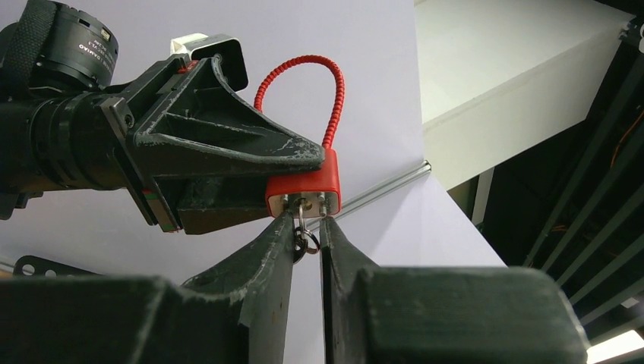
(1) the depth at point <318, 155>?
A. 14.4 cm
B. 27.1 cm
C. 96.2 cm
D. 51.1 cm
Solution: A. 14.4 cm
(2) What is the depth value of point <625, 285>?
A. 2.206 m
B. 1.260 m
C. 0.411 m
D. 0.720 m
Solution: A. 2.206 m
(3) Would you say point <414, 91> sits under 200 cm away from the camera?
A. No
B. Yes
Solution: B. Yes
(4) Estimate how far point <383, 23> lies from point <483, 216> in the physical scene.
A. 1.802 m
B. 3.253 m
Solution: B. 3.253 m
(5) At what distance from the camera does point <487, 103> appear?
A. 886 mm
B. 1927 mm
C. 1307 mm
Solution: C. 1307 mm
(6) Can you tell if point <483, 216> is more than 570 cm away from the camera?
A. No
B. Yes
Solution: A. No
